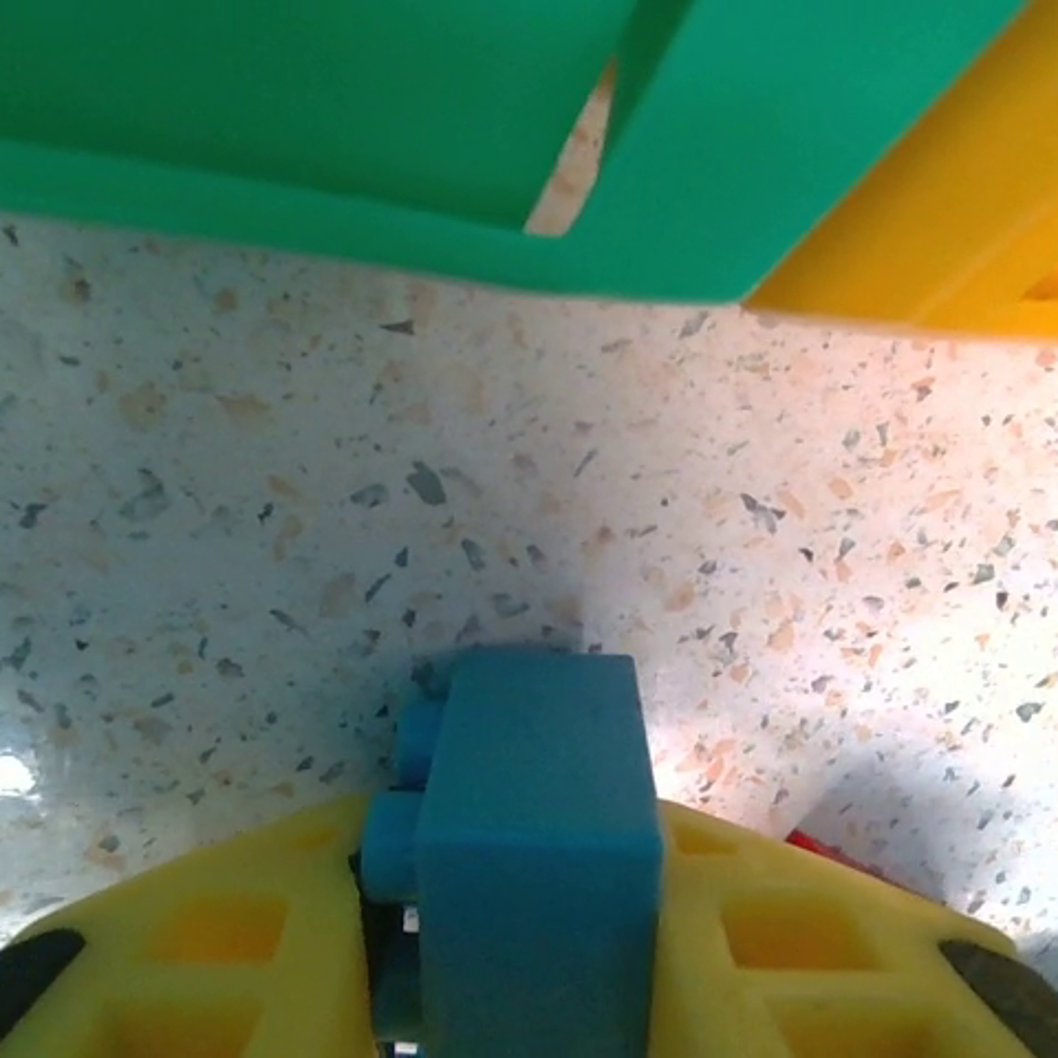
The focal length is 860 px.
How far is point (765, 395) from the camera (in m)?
0.10
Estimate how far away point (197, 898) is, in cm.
6.9
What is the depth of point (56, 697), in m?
0.08
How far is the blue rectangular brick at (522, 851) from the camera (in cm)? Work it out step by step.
Physical size ≈ 2.5 cm
Edge pixels: (358, 851), (662, 851)
Size in the image = 662 - 358 = 304 px
Depth = focal length · physical size / size in the image = 860 · 2.5 / 304 = 7.1 cm
